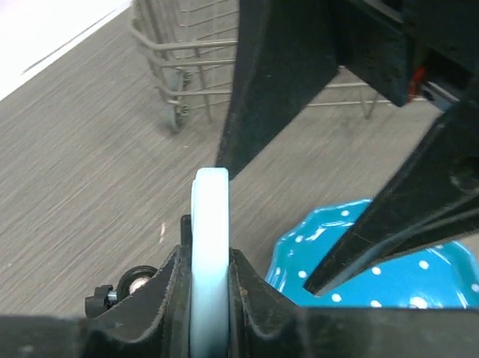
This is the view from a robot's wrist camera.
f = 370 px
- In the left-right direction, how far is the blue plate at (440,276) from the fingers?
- Right: 0.209 m.
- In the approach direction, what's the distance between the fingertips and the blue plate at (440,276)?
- 0.083 m.
